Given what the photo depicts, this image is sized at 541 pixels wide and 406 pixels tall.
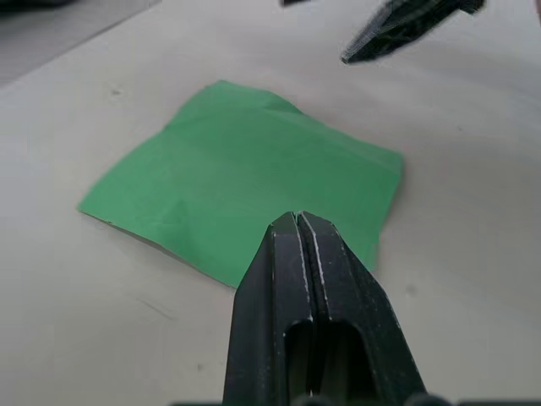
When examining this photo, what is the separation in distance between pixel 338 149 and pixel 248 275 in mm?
171

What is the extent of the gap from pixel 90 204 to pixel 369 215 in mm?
158

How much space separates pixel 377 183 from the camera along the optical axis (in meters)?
0.21

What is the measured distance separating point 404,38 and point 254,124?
0.11 metres

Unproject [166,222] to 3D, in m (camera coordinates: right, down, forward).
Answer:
(-0.056, 0.010, 0.178)

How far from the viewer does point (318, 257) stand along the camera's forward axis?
0.223ft

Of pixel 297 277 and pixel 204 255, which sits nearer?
pixel 297 277

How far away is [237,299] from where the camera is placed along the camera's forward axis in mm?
70

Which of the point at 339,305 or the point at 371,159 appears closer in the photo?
the point at 339,305

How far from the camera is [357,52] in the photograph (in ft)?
0.60

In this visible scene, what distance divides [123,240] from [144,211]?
0.02m

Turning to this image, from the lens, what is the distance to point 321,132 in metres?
0.24

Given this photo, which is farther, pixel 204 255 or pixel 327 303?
pixel 204 255

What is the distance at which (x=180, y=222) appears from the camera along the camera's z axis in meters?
0.18

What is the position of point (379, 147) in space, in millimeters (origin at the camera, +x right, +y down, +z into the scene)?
(77, -39, 234)

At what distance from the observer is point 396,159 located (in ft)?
0.74

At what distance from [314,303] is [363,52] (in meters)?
0.16

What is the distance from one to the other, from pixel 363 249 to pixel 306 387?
12.3 centimetres

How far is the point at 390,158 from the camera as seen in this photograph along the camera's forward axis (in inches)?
8.89

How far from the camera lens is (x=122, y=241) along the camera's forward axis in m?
0.17

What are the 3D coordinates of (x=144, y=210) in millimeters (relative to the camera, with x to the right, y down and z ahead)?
(-69, 4, 183)
